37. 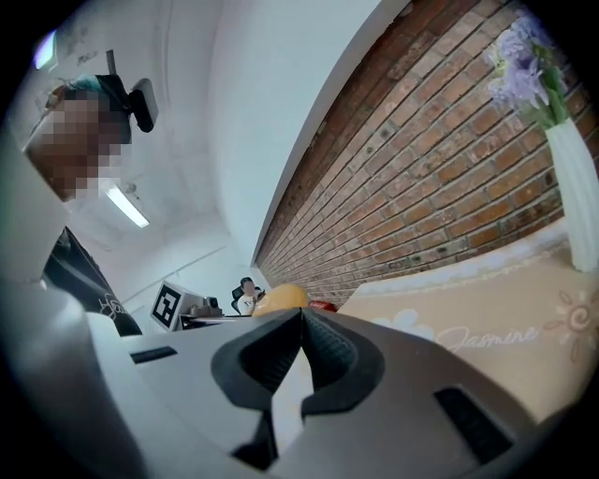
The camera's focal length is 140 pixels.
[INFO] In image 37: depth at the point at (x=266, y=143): 26.8 inches
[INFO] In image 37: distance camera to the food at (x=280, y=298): 7.2 inches
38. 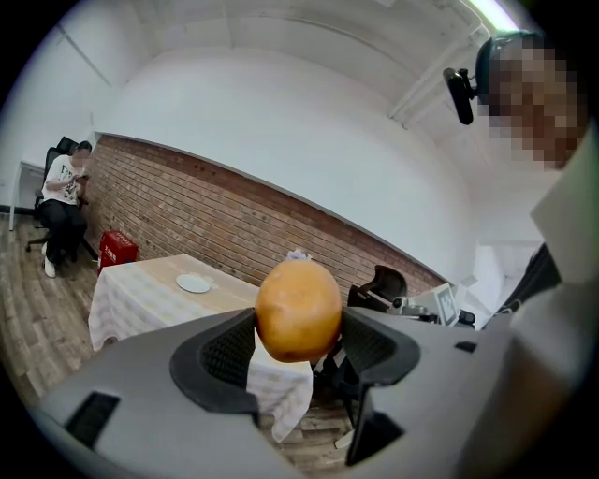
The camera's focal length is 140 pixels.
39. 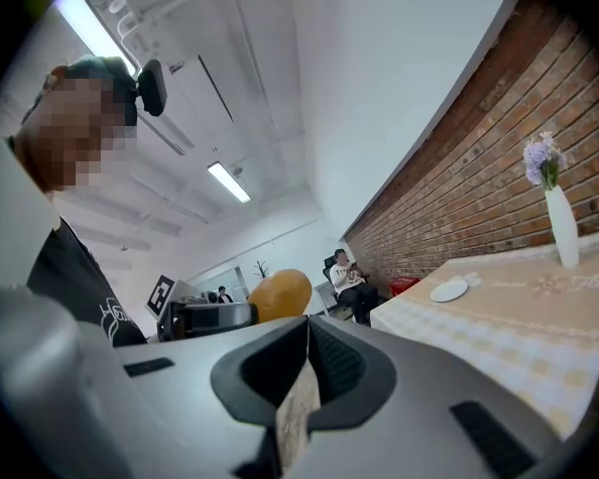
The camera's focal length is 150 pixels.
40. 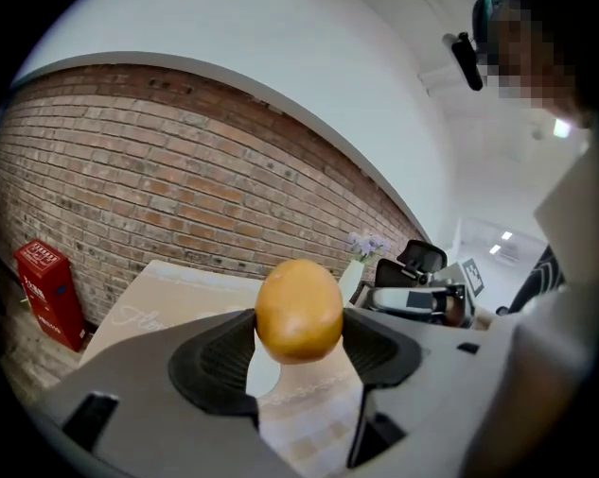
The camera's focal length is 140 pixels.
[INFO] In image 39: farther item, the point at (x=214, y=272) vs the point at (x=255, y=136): the point at (x=214, y=272)
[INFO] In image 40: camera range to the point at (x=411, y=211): 38.1 inches
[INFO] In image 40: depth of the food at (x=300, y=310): 3.0 inches
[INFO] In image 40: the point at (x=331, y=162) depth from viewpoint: 27.0 inches
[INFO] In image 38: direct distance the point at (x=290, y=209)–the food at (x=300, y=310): 40.7 inches
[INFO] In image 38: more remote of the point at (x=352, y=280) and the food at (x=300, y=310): the point at (x=352, y=280)
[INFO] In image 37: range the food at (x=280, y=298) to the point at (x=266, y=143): 31.6 inches
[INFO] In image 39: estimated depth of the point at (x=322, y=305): 125.5 inches
